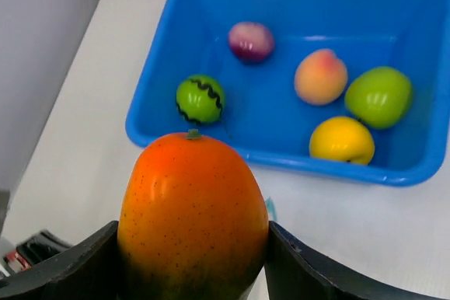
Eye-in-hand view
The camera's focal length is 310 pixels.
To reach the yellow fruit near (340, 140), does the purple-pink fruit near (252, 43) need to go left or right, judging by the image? right
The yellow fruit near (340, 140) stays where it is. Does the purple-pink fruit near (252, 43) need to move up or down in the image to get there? down
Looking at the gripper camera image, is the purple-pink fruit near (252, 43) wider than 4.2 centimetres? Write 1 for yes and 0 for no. 1
